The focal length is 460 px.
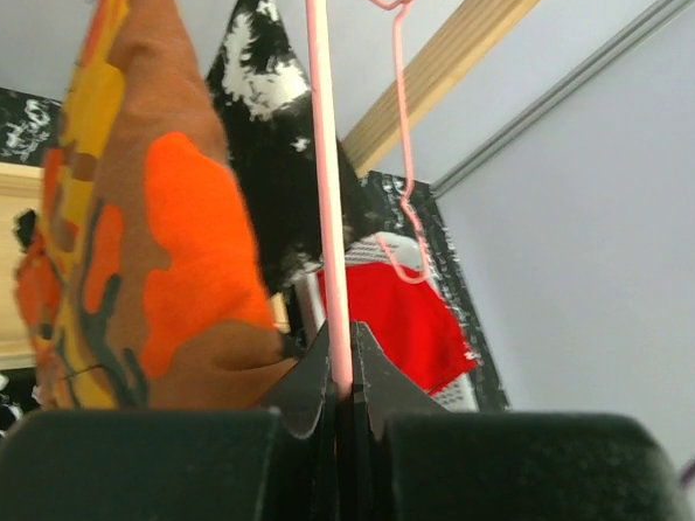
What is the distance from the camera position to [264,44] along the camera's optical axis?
1.369 feet

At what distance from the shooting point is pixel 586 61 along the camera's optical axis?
0.87 metres

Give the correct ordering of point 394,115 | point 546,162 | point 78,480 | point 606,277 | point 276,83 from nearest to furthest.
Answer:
point 78,480 < point 276,83 < point 394,115 < point 606,277 < point 546,162

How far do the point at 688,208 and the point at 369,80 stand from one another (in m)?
0.58

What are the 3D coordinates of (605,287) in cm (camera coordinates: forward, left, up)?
(83.7, -48.3, -5.1)

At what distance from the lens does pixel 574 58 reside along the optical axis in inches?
34.00

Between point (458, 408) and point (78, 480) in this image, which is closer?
point (78, 480)

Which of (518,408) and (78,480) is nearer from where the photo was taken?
(78,480)

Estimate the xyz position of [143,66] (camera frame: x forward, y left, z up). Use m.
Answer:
(0.191, 0.085, 0.081)

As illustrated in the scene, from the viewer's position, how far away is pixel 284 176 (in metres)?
0.43

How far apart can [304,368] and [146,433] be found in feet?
0.22

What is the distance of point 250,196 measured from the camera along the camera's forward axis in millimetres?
463

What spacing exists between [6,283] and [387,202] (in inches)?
27.86

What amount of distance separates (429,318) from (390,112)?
402 mm

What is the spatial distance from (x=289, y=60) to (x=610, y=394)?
0.79 metres

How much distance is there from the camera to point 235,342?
153mm

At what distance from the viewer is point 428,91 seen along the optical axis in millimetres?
414

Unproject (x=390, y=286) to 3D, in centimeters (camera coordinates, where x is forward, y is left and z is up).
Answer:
(77.3, -7.3, -4.5)

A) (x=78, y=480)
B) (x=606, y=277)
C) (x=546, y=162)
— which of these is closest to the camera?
(x=78, y=480)

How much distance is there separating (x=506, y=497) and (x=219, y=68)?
48.1 centimetres

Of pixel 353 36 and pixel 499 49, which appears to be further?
pixel 499 49

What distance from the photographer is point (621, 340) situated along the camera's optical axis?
0.81 metres

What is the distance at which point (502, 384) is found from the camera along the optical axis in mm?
960
